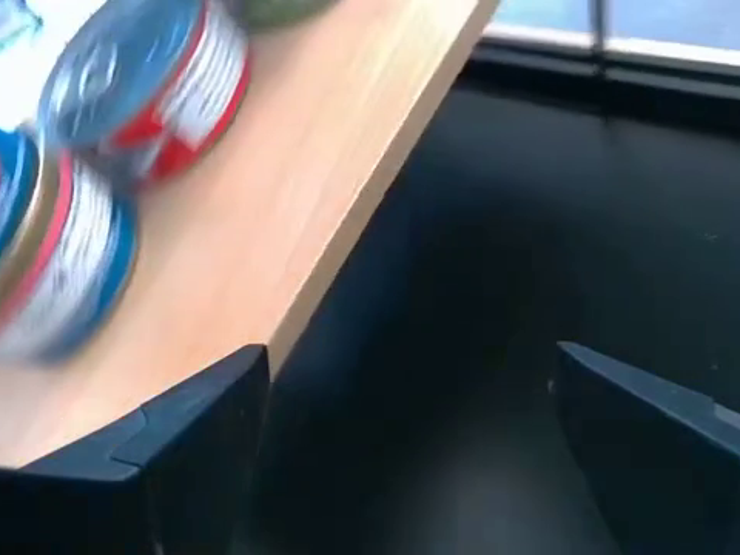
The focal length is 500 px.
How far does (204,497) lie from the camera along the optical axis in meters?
0.074

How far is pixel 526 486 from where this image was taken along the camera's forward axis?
0.777 feet

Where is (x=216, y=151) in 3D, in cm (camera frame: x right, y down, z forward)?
(-6.0, -4.9, 19.4)

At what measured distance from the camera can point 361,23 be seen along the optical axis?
0.607ft

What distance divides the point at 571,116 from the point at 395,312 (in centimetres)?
15.8

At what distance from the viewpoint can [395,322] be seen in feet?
0.982

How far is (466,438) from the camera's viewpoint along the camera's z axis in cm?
25.7

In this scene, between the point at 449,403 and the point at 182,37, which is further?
the point at 449,403

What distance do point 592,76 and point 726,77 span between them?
0.064 metres

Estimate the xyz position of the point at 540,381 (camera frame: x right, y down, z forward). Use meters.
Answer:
(0.086, 0.052, 0.252)

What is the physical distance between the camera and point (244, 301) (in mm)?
159

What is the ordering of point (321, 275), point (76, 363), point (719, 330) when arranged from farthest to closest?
point (719, 330)
point (76, 363)
point (321, 275)

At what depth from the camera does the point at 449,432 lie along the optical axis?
0.860 feet

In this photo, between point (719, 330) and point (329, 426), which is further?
point (329, 426)

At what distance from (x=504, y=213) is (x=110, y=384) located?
0.729ft

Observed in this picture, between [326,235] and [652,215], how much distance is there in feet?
0.625

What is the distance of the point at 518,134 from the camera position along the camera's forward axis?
1.015 ft

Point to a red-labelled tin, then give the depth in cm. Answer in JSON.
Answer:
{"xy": [151, 77], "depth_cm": 17.4}
